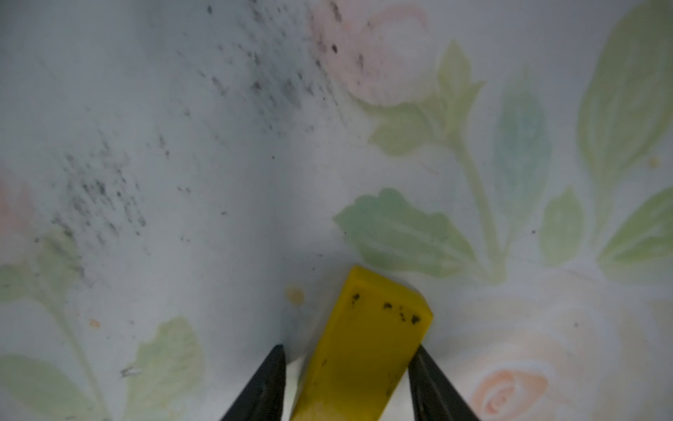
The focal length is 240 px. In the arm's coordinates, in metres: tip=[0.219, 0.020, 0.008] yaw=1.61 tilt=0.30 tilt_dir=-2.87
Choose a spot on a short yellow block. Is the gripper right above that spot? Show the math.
Short yellow block: at (379, 313)
Where the gripper would land: (339, 350)
Gap right in the picture ~ 0.014 m
Gap up in the picture ~ 0.022 m
Picture right, in the arm's axes = (cos(yaw), sin(yaw)) = (cos(1.61), sin(1.61)) = (-0.039, 0.999)
Picture up, in the arm's axes = (-sin(yaw), cos(yaw)) = (-0.999, -0.039)
Move = gap right * picture right + gap up * picture up = 0.014 * (-0.039, 0.999) + 0.022 * (-0.999, -0.039) = (-0.023, 0.013) m
Target = tip + move = (0.219, 0.020) + (-0.023, 0.013) = (0.196, 0.033) m
Length of the move = sqrt((-0.023)**2 + 0.013**2) = 0.026 m
Lined up (within 0.02 m)? 0.026 >= 0.02, so no
